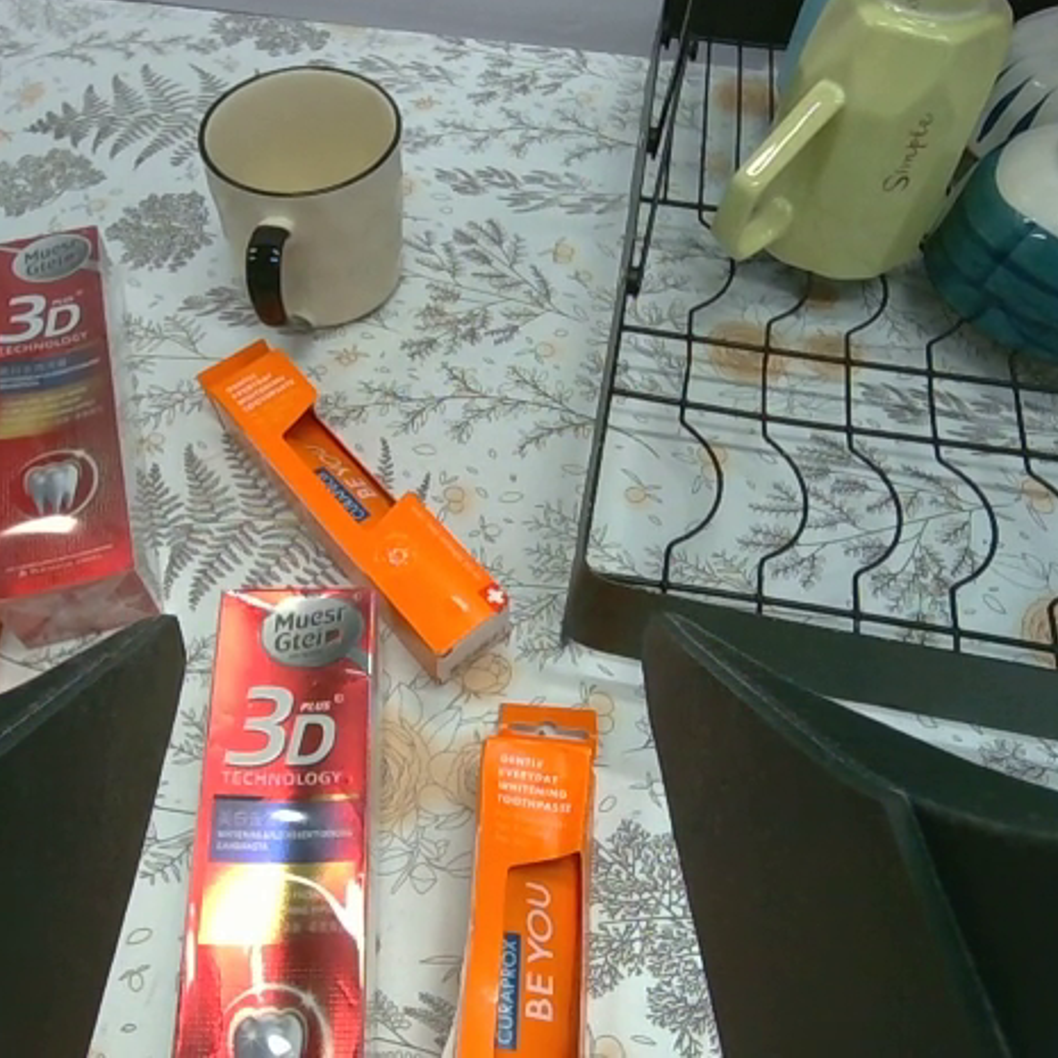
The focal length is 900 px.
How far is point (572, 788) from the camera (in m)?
0.29
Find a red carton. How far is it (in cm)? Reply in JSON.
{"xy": [280, 831], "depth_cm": 28.0}
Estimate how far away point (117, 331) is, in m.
0.41
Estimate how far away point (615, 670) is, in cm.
34.8
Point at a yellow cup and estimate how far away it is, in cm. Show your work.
Location: (861, 114)
Endpoints: (781, 81), (962, 156)
Apparent size = √((962 − 781)² + (156 − 81)²) = 196 px
Real size ≈ 8.1 cm
Distance from the camera = focal length × real size / apparent size = 900 × 8.1 / 196 = 37.2 cm
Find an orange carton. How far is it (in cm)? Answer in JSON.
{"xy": [542, 899], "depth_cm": 28.6}
